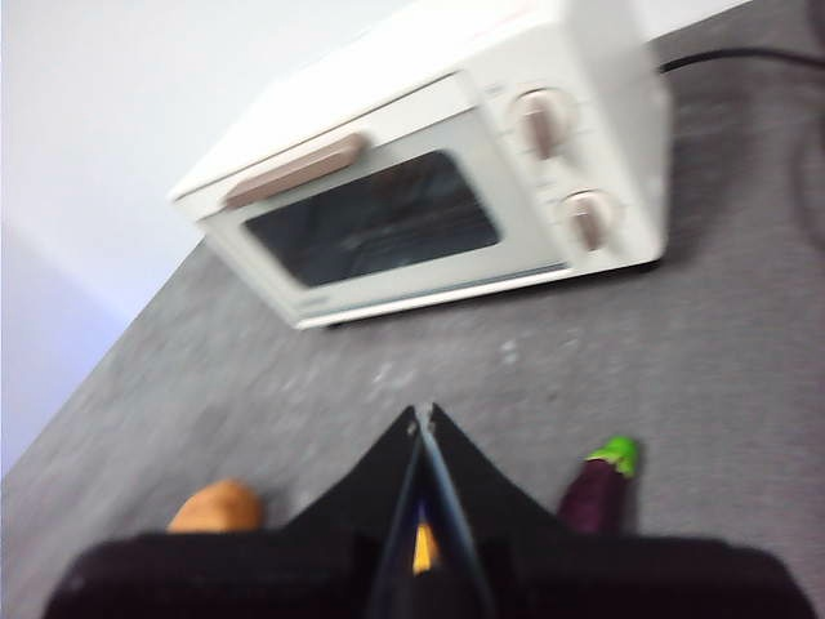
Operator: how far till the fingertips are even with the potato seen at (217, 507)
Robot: 22.2cm
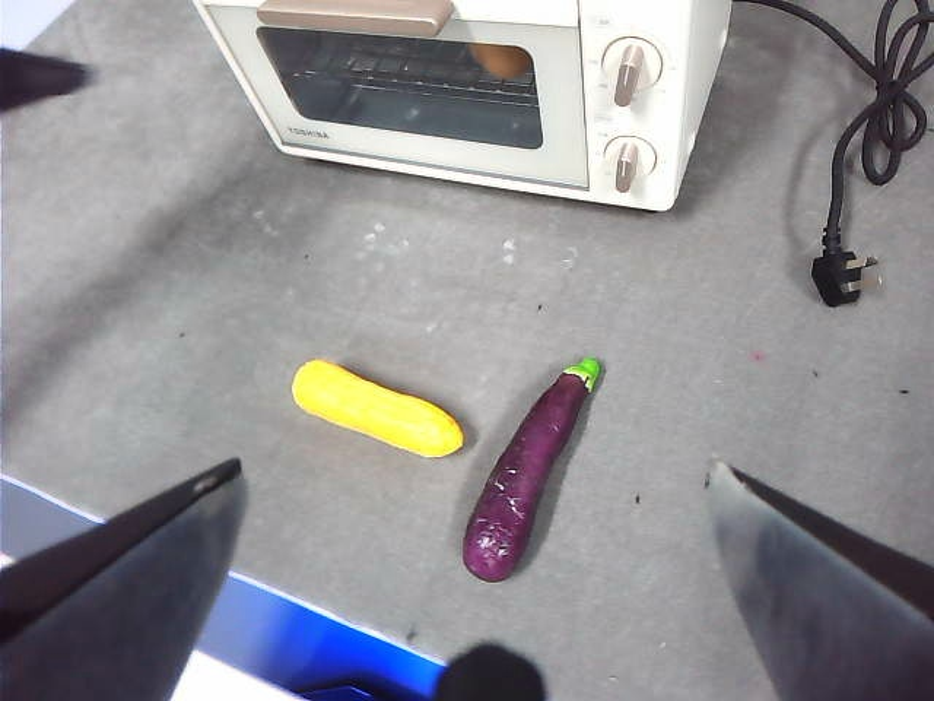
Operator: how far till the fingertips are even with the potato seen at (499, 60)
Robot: 35.7cm
